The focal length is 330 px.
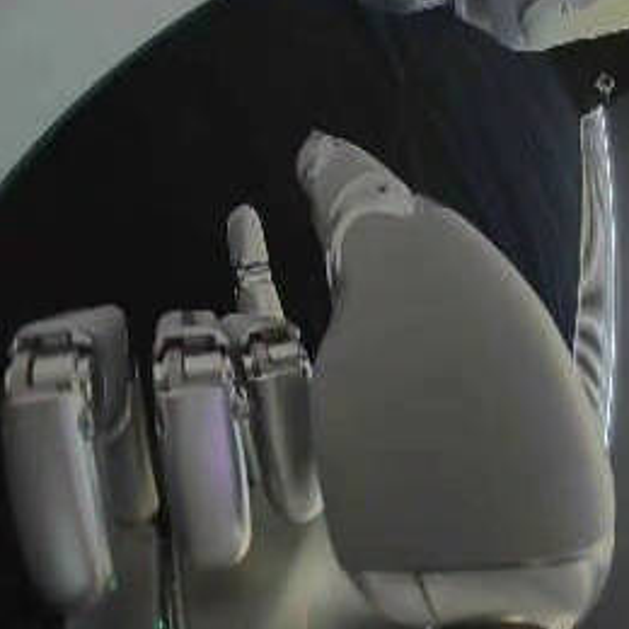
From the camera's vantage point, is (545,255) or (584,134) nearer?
(545,255)

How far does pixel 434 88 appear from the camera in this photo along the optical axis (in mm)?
930

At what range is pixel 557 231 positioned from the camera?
132.2cm

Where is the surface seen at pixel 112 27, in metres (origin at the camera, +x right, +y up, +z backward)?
(-0.141, 0.150, -0.162)

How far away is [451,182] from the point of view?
0.917 metres

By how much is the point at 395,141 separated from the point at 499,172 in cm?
56.2

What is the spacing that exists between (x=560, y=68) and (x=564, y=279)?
1.608 m

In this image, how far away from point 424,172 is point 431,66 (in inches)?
14.66

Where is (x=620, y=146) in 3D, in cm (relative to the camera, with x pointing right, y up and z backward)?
(206.7, 87.4, -146.6)

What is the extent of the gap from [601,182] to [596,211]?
0.747ft

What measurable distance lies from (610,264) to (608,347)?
418mm

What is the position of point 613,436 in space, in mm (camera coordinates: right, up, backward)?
(1240, -448, -984)

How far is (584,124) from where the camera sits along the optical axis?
71.50 inches

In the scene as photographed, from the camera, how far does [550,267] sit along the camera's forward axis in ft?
4.059

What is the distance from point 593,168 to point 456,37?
1445mm

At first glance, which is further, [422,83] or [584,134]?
[584,134]

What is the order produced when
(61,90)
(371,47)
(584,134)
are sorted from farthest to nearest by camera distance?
(584,134), (371,47), (61,90)

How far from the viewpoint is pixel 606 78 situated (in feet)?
5.270

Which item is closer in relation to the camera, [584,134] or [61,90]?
[61,90]

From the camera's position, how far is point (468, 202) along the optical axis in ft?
3.128

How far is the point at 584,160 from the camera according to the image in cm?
170.1

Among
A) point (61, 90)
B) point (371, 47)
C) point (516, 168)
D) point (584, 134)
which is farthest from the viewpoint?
point (584, 134)

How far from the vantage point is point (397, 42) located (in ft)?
2.837
